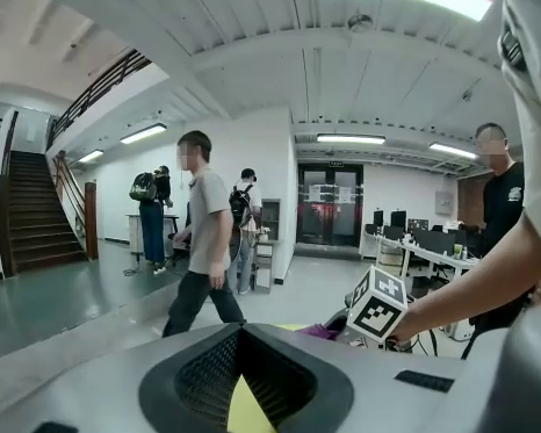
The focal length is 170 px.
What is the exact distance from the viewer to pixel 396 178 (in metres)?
4.31

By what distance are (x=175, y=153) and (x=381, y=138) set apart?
365.4cm

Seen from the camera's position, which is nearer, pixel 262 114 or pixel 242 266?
pixel 242 266

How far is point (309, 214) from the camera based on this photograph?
4879mm

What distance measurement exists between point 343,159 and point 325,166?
0.58m

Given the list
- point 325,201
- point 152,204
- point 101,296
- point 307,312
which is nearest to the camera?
point 101,296

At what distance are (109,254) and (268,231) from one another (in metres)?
2.92

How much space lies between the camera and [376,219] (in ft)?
13.58

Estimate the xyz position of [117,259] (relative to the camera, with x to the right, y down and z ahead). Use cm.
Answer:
(-248.5, 66.0, 216.1)

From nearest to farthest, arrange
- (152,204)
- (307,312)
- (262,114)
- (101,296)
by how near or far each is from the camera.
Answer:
(101,296) < (307,312) < (152,204) < (262,114)

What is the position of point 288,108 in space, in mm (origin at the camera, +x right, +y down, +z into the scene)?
(321, -1720, 2627)

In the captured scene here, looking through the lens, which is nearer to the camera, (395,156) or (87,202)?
(87,202)

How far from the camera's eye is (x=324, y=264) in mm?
3917

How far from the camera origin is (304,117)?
304.3 cm

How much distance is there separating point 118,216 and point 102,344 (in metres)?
3.69

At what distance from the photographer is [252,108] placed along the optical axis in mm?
2685

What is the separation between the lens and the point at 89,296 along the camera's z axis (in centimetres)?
99.7

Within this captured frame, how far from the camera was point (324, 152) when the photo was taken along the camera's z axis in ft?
14.13

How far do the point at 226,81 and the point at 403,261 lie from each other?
444.4cm

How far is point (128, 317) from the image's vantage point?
104.5cm

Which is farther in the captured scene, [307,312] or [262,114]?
[262,114]

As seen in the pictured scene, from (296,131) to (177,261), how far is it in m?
3.19

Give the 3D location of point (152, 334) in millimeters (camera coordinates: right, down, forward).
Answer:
(-1004, 1028, 1101)
